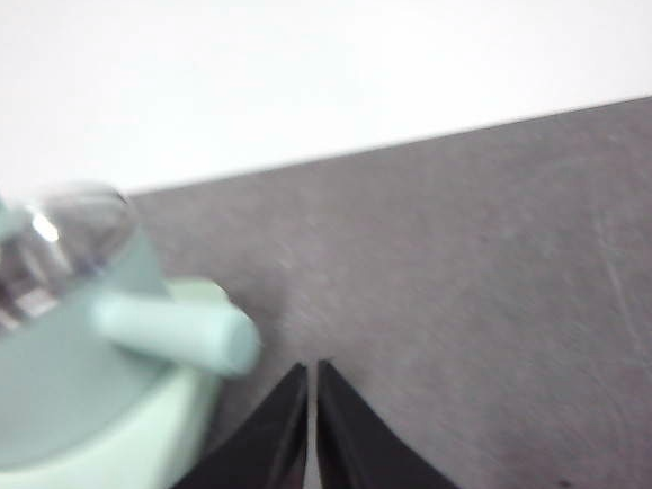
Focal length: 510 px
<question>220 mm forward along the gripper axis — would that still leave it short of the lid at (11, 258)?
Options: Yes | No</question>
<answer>No</answer>
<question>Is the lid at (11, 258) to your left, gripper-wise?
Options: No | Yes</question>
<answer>Yes</answer>
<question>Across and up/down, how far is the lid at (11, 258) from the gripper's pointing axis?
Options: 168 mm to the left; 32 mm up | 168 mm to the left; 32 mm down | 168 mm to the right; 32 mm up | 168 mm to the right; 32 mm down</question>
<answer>168 mm to the left; 32 mm down</answer>
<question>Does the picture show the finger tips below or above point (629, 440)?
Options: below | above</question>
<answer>above</answer>
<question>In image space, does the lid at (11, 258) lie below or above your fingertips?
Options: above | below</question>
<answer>above</answer>
